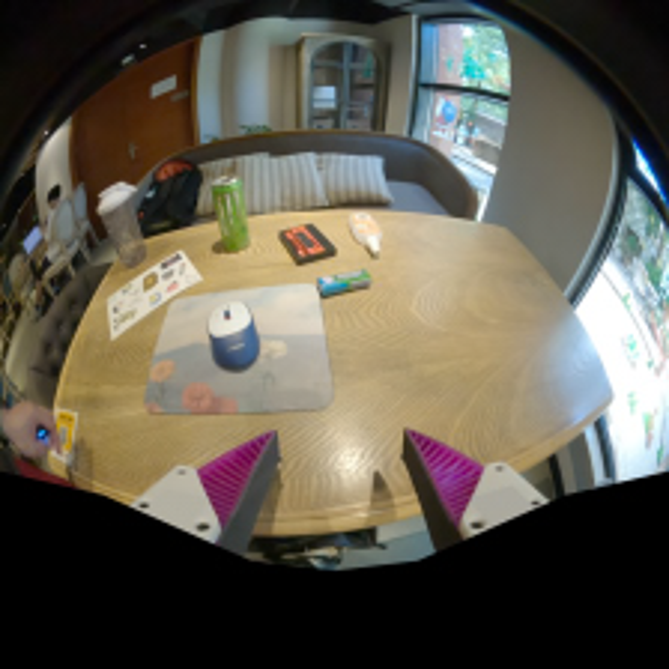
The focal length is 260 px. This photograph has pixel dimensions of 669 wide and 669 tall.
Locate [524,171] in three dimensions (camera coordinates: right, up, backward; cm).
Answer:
(93.0, 79.6, -81.0)

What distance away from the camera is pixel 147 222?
953mm

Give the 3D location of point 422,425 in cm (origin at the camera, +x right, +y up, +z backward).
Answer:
(10.4, -10.9, -28.4)

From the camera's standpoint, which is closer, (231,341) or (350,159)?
(231,341)

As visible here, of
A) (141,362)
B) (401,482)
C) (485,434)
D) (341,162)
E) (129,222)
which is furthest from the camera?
(341,162)

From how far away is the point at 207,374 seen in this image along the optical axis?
0.317 metres

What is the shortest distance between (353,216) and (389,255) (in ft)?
0.462

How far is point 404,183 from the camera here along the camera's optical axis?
4.146 ft

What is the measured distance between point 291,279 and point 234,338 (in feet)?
0.558

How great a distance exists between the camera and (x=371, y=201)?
1.089 metres

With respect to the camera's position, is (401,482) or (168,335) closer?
(401,482)

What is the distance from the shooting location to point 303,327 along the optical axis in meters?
0.372

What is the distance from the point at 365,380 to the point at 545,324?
1.322 feet

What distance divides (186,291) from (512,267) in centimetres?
71.6

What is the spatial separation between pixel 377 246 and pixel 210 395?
39.2 cm

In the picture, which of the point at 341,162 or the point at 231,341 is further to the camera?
the point at 341,162

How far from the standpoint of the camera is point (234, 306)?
0.348m

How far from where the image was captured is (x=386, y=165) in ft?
4.128

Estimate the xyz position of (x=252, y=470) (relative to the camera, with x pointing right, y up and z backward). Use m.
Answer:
(-0.038, -0.062, -0.103)

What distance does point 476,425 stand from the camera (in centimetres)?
28.1

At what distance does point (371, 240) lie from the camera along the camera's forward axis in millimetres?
492

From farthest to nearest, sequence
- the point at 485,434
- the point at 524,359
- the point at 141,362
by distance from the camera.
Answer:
the point at 524,359
the point at 141,362
the point at 485,434

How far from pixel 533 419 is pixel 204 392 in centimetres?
45.7
